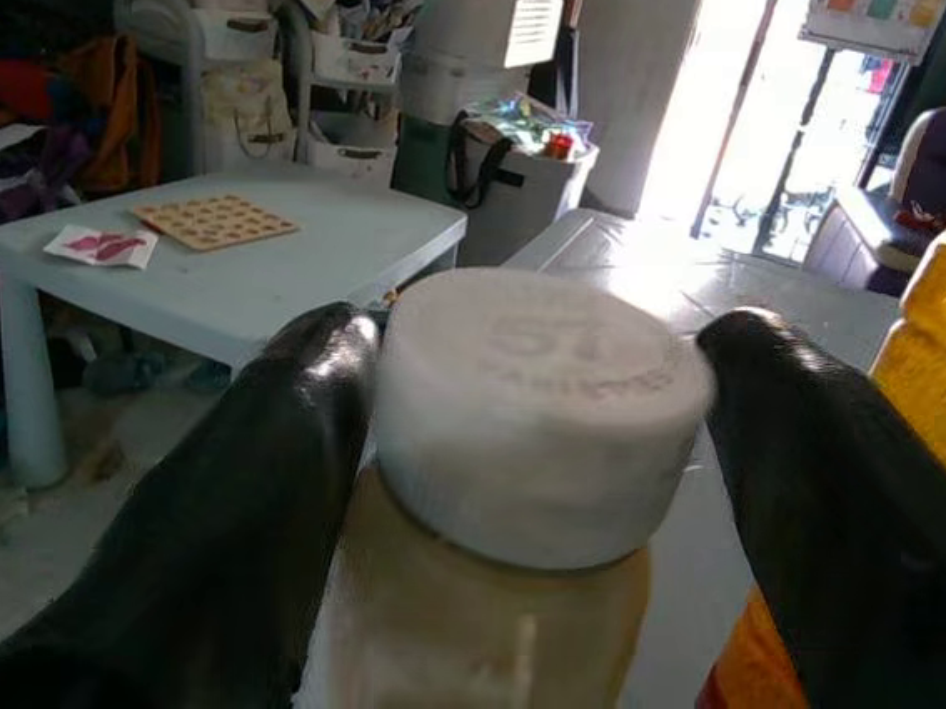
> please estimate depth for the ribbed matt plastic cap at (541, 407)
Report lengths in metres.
0.069 m.
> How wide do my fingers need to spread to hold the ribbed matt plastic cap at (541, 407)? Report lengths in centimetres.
3.6 cm.
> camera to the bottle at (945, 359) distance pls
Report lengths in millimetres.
137 mm.
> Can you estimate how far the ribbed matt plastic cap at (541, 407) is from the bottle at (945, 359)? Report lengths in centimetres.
11.2 cm.
